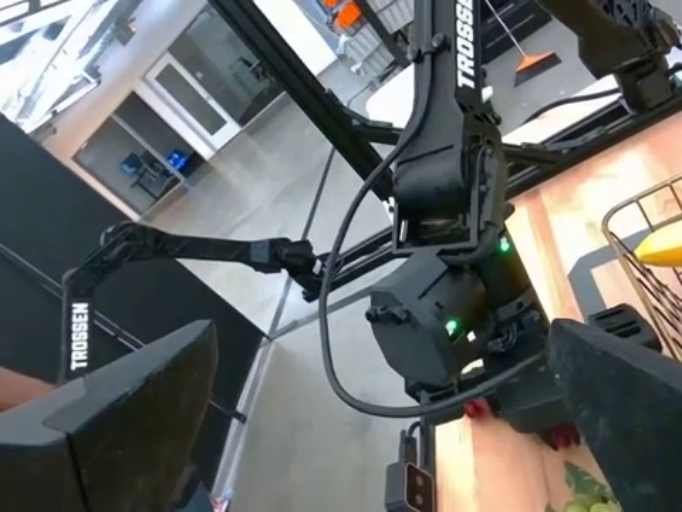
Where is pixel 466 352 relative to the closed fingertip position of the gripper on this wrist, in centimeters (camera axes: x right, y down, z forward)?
(7.3, 4.4, 19.3)

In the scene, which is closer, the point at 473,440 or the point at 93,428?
the point at 93,428

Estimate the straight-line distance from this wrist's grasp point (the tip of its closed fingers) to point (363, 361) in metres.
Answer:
1.987

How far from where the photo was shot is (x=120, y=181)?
16.683ft

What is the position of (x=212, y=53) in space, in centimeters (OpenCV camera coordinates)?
(-143.6, -225.8, 510.7)

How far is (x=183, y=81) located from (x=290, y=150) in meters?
1.421

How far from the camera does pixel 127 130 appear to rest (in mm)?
5009

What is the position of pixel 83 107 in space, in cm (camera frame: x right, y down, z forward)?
(-272.3, -156.6, 480.2)

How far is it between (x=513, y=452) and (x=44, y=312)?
185.8 cm

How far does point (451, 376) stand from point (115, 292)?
7.001 feet

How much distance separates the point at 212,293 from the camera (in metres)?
2.574

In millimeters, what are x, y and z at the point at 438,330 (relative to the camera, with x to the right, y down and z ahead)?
(60, 46, 282)

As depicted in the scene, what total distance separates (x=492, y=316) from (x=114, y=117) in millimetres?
5496

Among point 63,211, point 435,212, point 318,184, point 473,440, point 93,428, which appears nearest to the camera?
point 93,428

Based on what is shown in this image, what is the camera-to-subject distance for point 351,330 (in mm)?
2264

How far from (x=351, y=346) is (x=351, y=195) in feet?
4.516

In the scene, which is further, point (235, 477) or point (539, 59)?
point (539, 59)

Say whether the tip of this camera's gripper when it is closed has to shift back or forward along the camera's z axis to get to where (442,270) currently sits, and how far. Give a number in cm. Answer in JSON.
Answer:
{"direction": "forward", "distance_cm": 19.7}

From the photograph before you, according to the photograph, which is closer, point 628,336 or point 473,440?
point 628,336

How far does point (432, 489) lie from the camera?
458mm

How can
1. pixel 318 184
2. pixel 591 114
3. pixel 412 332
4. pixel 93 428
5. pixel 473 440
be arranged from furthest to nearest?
pixel 318 184, pixel 591 114, pixel 473 440, pixel 412 332, pixel 93 428

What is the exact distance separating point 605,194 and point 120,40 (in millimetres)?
5419

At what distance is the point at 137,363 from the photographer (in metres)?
0.079

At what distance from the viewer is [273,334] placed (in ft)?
9.130

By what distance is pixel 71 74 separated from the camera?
4688 mm

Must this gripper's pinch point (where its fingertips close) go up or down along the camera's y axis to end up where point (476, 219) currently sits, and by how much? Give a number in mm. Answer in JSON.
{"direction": "up", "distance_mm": 42}

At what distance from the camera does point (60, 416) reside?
0.061m
